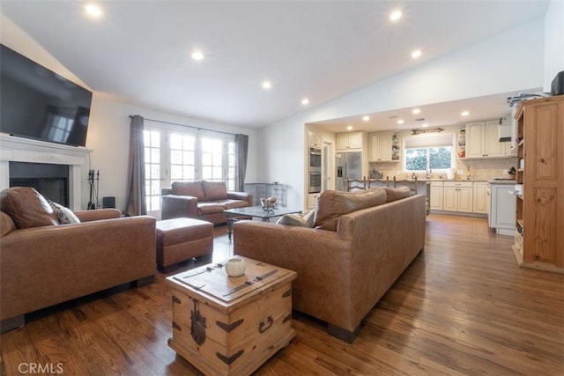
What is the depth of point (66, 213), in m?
1.956
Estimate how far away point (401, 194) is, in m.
2.512
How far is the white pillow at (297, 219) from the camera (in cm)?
184.1
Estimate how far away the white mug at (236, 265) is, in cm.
138.5
